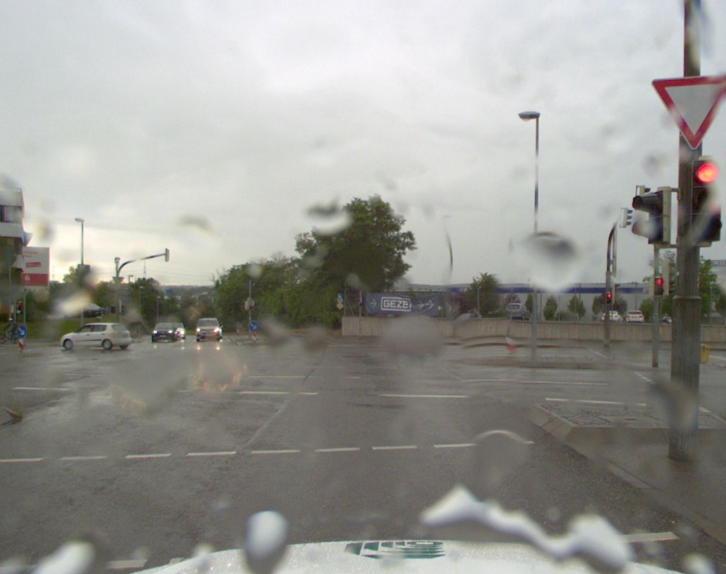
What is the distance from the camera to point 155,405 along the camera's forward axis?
11.1 m

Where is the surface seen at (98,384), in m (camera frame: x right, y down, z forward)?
(-6.60, 2.42, 15.27)

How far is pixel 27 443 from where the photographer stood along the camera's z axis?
7.66 meters

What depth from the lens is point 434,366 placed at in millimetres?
18249

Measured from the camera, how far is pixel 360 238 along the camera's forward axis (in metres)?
47.2

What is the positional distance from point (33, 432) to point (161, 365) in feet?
38.3

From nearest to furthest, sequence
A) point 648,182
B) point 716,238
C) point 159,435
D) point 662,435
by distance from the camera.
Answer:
1. point 716,238
2. point 648,182
3. point 662,435
4. point 159,435

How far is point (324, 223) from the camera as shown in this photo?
6103 cm

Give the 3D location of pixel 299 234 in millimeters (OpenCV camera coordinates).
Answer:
(-6059, -4950, 59099)

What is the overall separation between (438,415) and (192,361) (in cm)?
1612

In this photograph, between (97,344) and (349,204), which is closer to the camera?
(97,344)

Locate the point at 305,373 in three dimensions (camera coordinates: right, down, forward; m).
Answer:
(-1.54, 2.35, 16.49)

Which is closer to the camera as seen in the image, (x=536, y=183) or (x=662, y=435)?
(x=662, y=435)

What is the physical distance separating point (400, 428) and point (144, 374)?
12.7 meters

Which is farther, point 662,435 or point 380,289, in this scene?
point 380,289

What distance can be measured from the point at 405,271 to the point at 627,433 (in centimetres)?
4231

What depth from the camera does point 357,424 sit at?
848 cm

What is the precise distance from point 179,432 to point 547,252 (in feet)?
47.2

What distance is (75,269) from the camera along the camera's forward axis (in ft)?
127

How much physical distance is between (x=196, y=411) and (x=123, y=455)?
3360 mm

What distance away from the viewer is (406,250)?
5229 centimetres

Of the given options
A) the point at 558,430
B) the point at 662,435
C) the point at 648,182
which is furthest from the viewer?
the point at 558,430

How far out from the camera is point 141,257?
42.8 meters
